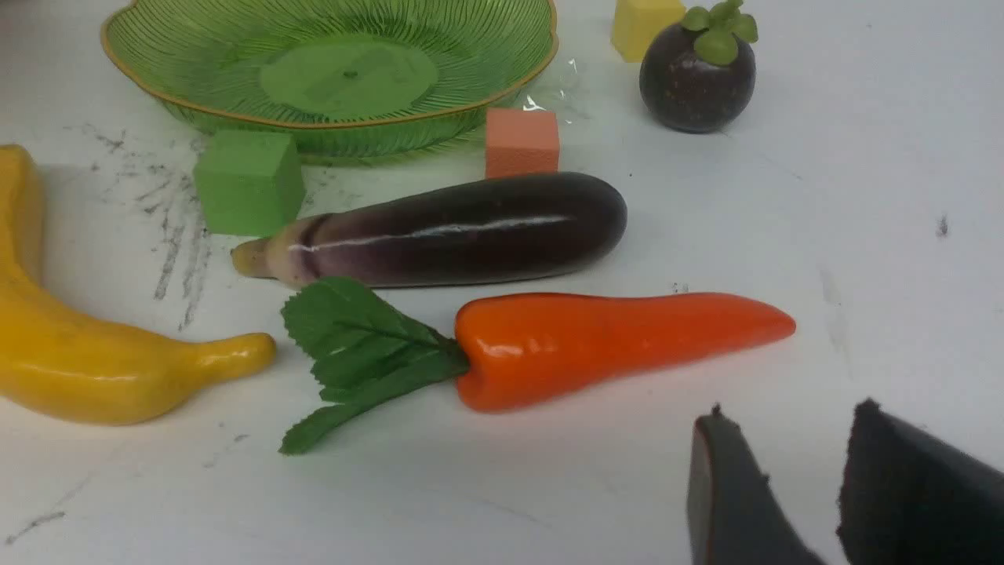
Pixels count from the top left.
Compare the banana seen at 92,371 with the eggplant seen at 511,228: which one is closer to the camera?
The banana.
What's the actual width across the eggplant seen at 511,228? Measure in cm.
3.9 centimetres.
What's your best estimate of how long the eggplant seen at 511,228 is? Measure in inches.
6.7 inches.
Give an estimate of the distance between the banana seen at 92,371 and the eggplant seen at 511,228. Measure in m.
0.157 metres.
